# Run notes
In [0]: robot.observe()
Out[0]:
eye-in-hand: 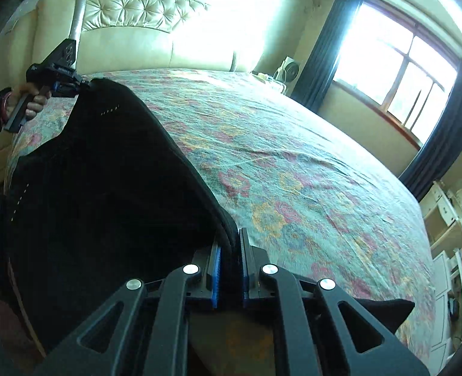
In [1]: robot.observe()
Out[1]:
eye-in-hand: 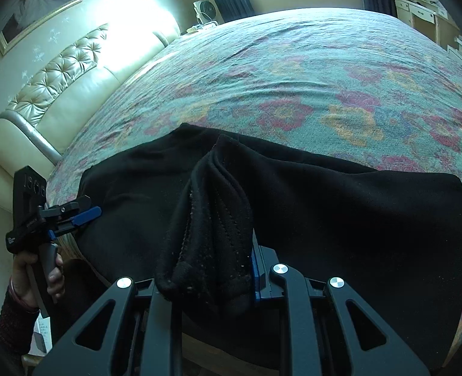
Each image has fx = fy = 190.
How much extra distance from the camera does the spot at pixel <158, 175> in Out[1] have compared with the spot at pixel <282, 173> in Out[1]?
about 10 cm
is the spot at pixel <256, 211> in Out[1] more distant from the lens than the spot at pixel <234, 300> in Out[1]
yes
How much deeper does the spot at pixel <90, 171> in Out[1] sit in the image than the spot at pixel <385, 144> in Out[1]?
about 17 cm
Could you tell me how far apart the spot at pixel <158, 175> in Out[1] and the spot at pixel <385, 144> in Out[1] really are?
about 29 cm
